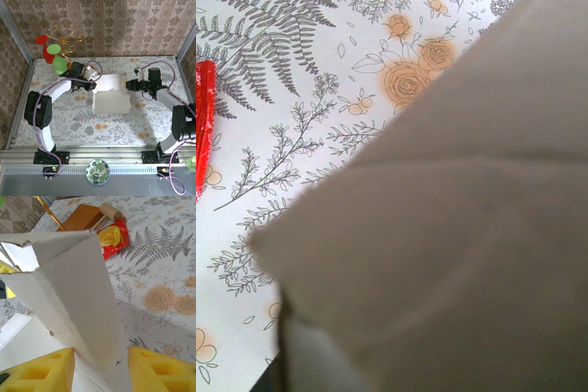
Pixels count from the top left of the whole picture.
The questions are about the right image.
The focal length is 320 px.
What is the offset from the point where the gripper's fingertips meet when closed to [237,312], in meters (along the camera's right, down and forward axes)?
(-0.093, 0.031, 0.088)

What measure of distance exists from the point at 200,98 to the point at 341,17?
0.122 m

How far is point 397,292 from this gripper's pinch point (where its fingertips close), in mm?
46

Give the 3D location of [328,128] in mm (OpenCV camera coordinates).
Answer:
(-43, -46, 222)

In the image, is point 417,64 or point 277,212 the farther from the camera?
point 417,64

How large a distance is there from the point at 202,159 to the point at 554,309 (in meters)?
0.202

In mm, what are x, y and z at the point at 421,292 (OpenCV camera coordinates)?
(13, 41, 137)

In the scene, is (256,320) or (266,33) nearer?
(256,320)

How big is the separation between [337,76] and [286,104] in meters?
0.044

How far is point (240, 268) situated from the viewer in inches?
7.38

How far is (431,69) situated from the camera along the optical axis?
0.254 metres

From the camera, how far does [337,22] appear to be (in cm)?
24.8

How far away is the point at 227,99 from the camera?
21.3 centimetres

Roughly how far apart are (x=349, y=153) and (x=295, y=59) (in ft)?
0.267

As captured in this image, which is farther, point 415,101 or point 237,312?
point 415,101

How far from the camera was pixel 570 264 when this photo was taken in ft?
0.442

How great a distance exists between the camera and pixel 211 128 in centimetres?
19.7

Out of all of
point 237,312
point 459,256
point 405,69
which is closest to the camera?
point 459,256

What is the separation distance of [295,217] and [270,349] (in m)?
0.074

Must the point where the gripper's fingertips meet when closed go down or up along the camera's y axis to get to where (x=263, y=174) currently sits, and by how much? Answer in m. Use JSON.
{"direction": "up", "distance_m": 0.048}

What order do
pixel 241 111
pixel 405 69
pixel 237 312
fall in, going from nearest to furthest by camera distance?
pixel 237 312, pixel 241 111, pixel 405 69

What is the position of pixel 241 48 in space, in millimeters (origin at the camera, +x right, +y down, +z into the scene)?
(-105, -103, 225)

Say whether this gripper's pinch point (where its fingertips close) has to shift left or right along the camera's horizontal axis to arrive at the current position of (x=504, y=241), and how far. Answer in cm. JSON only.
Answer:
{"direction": "right", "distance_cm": 4.5}

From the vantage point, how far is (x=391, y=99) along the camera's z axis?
238 millimetres

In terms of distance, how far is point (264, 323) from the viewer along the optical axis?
18.2cm

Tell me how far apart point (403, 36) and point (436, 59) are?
3.2 centimetres

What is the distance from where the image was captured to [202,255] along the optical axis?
18.5cm
